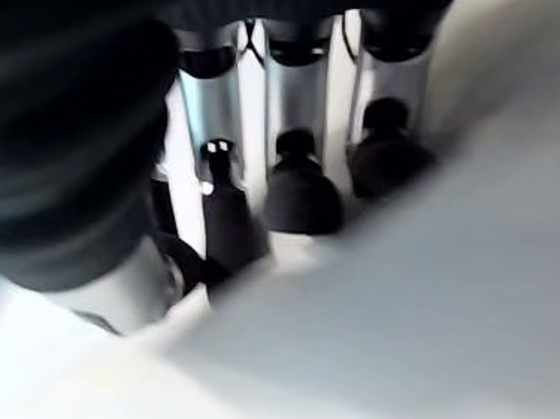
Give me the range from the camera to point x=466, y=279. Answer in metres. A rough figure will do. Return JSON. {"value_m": 0.13}
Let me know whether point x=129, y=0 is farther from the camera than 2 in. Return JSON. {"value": true}
